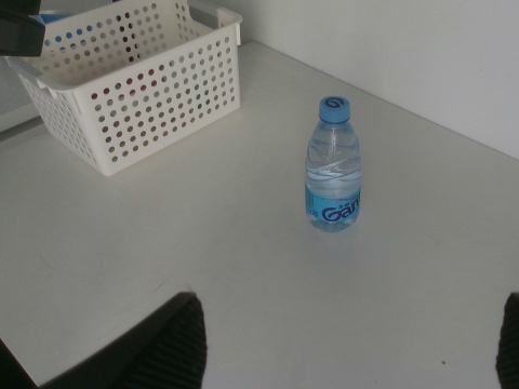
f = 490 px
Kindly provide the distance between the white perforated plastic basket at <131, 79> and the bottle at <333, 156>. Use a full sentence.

Between the white perforated plastic basket at <131, 79> and the bottle at <333, 156>, the distance is 27 centimeters.

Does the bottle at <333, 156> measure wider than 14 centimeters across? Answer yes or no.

no

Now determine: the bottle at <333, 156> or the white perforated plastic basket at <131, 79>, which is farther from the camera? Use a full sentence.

Of the bottle at <333, 156> and the white perforated plastic basket at <131, 79>, the one with the larger depth is the white perforated plastic basket.

